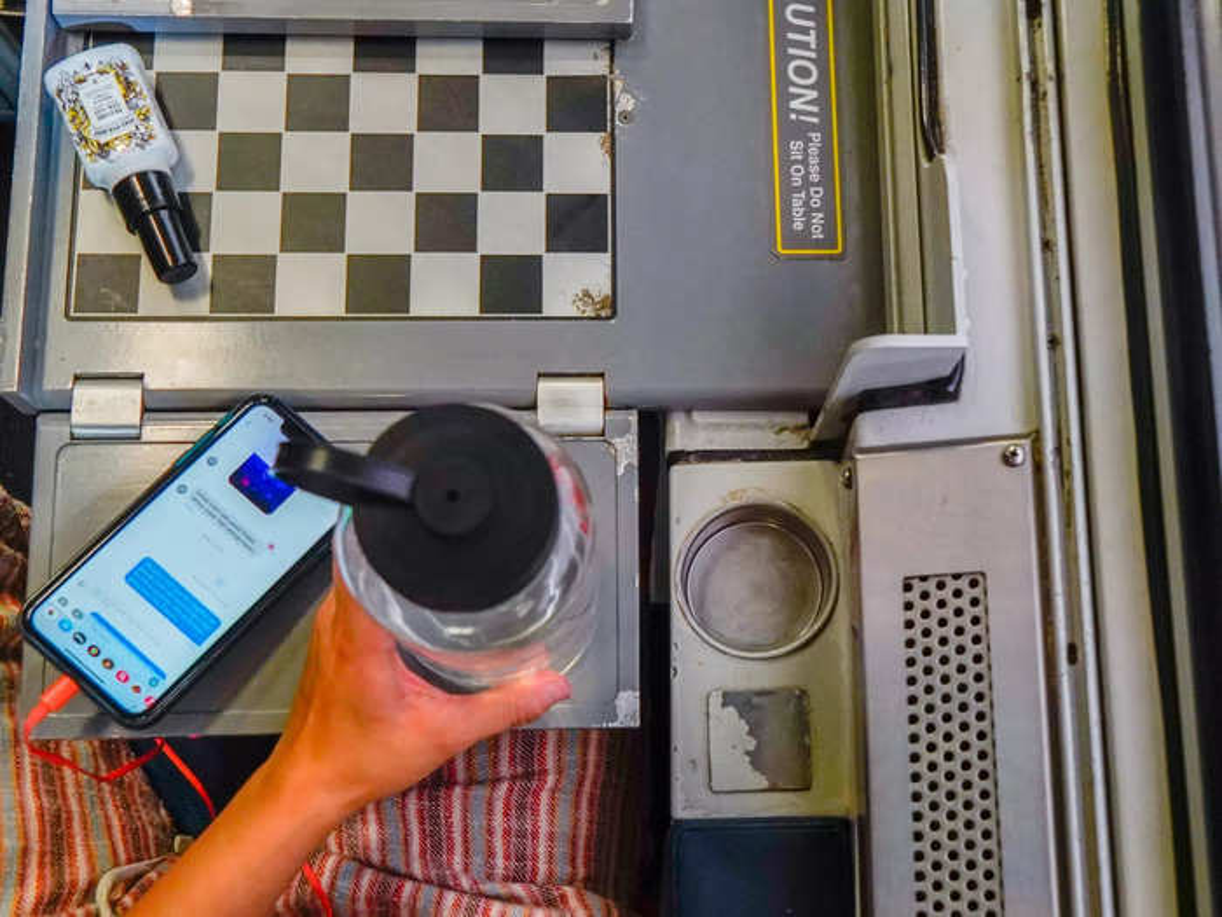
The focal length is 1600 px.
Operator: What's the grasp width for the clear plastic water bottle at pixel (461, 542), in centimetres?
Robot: Best guess: 8.6 centimetres.
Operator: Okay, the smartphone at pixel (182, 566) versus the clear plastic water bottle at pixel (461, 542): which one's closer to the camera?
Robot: That would be the clear plastic water bottle.
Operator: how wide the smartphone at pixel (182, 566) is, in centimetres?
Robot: About 7.4 centimetres across.
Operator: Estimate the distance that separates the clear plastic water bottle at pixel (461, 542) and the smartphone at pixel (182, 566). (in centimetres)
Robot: It's about 21.4 centimetres.
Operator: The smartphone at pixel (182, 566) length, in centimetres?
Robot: Looks like 15.0 centimetres.
